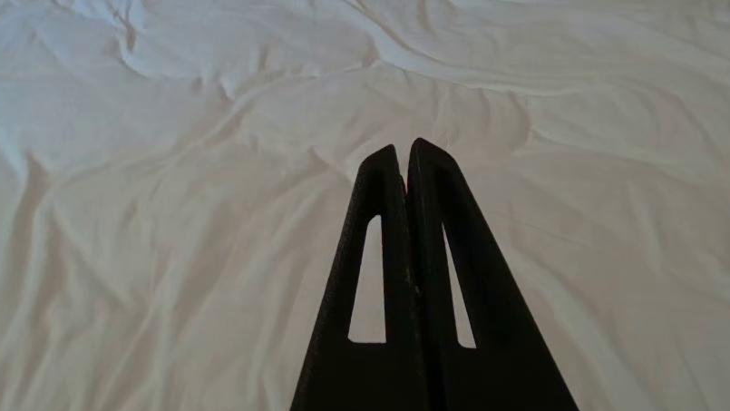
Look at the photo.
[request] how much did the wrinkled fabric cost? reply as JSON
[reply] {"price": null, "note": "can't tell from the photo"}
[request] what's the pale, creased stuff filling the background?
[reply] a wrinkled white sheet
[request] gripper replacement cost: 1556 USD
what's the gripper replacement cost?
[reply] 1556 USD
[request] Range to the spot at pixel (621,221) (mm)? Number only.
[reply] 486
[request] How far off is the bed @ (133,128) from whoever took this picture (mm)? Number only.
[reply] 580
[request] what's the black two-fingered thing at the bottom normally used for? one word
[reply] Gripping
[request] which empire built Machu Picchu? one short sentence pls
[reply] The Inca Empire built Machu Picchu.
[request] Camera distance of the spot at pixel (186,210) (mm)? Number only.
[reply] 498
